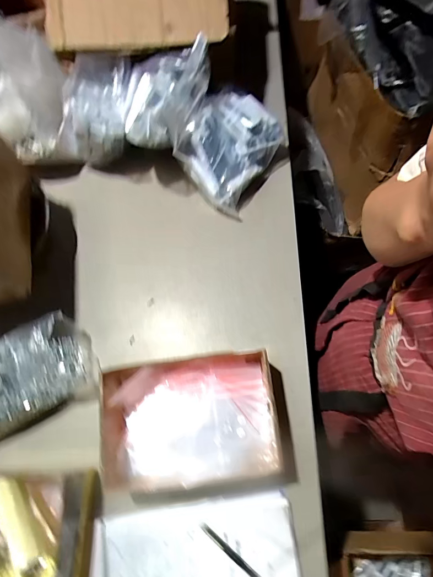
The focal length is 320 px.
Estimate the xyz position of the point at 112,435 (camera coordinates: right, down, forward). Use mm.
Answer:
(-151, 218, 448)

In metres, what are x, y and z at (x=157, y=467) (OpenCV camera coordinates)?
(-0.086, 0.266, 0.435)

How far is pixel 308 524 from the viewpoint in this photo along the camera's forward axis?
402 mm

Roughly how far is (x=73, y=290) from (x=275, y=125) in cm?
49.8

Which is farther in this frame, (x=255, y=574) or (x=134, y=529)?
(x=134, y=529)

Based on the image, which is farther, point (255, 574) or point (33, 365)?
point (33, 365)

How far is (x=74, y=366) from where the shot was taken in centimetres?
54.2

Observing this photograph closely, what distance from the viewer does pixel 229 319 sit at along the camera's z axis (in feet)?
1.84

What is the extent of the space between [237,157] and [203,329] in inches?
12.98

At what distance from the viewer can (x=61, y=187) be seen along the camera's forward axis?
694mm

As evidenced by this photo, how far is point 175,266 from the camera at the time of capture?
0.62 m

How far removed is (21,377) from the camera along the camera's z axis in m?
0.50

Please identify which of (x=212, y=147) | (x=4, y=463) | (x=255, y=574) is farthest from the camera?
(x=212, y=147)

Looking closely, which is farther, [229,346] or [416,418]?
[229,346]

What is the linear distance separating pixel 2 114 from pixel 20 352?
46.9 cm

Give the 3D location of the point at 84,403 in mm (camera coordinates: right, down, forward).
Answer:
(-219, 198, 524)

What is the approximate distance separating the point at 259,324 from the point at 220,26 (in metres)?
0.57

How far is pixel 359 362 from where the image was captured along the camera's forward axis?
395 millimetres

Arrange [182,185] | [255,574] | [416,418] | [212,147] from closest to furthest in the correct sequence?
[416,418], [255,574], [212,147], [182,185]

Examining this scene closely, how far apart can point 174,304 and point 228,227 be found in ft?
0.59

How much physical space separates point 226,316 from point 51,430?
13.49 inches

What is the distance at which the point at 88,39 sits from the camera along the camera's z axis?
0.72 m

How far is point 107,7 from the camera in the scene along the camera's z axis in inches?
25.79
